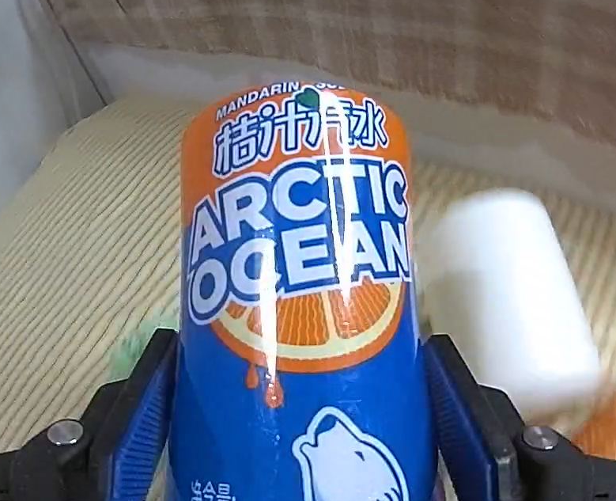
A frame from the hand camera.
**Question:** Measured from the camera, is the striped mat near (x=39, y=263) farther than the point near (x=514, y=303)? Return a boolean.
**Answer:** true

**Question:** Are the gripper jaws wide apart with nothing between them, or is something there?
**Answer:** Something is there: the jaws are on either side of a printed drink container.

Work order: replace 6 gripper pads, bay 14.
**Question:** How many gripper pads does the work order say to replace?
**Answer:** The work order says to replace 6 gripper pads.

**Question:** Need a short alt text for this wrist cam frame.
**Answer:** Gripper around an orange and blue soda can

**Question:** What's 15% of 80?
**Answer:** 15% of 80 is 12.

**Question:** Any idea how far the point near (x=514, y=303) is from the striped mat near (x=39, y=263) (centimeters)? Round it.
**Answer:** approximately 34 cm

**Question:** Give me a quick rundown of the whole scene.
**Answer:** A blue and orange Arctic Ocean mandarin soda is between two black gripper fingers. Behind it are a ribbed tan surface and a blurry white rounded object on the right. Something fuzzy and green is partly hidden on the left.

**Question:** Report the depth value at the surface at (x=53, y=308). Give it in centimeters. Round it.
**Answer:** approximately 32 cm

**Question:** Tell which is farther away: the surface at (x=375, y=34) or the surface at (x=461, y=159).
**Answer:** the surface at (x=461, y=159)

